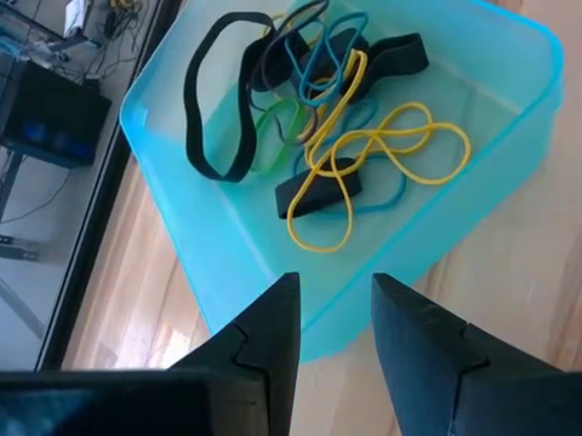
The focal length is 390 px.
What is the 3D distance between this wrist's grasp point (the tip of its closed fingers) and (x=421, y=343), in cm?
4.0

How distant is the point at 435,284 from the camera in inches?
7.71

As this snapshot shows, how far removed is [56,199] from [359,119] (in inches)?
112.15

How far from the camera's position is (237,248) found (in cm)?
28.2

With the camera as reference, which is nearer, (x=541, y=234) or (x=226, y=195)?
(x=541, y=234)

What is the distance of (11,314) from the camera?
8.648ft

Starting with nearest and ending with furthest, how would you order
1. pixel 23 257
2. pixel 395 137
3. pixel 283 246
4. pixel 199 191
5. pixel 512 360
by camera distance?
pixel 512 360 → pixel 395 137 → pixel 283 246 → pixel 199 191 → pixel 23 257

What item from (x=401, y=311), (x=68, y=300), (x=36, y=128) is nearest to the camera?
(x=401, y=311)

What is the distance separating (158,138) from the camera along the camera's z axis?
0.328m

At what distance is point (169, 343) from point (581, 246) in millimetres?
281

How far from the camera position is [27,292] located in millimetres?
2564

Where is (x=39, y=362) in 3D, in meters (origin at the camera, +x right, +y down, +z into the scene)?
(-0.263, 0.151, 0.411)

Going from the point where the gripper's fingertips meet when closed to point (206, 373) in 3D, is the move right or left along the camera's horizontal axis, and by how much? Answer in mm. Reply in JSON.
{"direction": "left", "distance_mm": 20}

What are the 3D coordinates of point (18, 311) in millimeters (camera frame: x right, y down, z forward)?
(-1780, 615, 2582)

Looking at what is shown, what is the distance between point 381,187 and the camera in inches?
8.93

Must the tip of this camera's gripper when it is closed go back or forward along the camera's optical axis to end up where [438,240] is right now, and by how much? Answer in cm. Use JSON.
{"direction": "forward", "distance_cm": 6.9}

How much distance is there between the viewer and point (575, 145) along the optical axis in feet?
0.566

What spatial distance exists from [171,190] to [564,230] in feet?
0.762

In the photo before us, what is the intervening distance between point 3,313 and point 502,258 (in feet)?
10.978

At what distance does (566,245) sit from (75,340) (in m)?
0.432

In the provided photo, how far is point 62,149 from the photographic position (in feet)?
7.629

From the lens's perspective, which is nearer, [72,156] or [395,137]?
[395,137]

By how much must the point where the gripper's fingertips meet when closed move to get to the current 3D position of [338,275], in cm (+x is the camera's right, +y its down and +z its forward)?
(1.5, 1.4, 12.1)

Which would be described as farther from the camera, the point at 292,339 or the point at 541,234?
the point at 541,234

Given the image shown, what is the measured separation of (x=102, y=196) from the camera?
41.9 cm

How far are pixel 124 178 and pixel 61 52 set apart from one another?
10.465 feet

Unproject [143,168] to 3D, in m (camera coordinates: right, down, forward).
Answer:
(-0.102, -0.034, 0.273)
